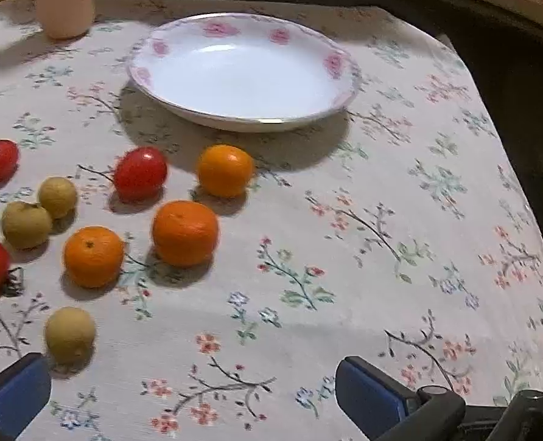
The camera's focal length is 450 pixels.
Input: Find the distance between point column 448, row 163 and the camera. Give it in cm.
Output: About 34.3 cm from the camera.
Input: Would point column 419, row 199 be farther from the viewpoint than point column 379, row 117?
Output: No
Input: Please tell me the depth of point column 251, row 339 as seen from the camera. Give it in cm.
Output: 22.1 cm.
Input: camera to point column 21, row 340 distance pls
Give it in cm.
Output: I'd estimate 20.0 cm.
Input: Estimate the camera's range to point column 498, row 286. Give it in cm.
Output: About 26.6 cm.
Input: Tell me the distance from the viewpoint to point column 310, row 292. Give it in cm.
Output: Close to 24.6 cm.
